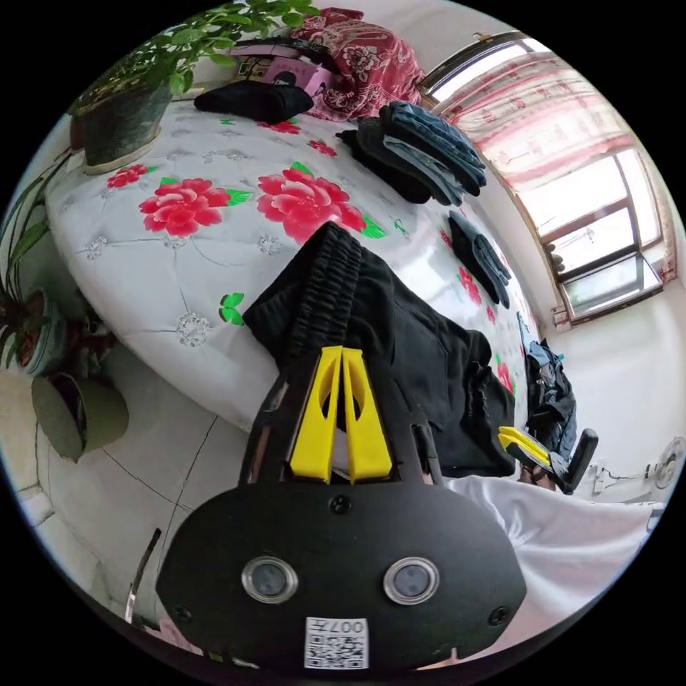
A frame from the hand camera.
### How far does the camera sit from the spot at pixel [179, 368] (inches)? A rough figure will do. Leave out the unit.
7

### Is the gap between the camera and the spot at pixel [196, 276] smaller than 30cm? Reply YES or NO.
YES

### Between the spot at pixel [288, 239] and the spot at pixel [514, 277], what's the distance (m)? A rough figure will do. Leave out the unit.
2.34

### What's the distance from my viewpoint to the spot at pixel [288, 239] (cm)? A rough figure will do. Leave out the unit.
27

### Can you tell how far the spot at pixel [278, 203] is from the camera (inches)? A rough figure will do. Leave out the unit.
11

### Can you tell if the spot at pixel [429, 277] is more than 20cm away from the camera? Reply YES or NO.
YES

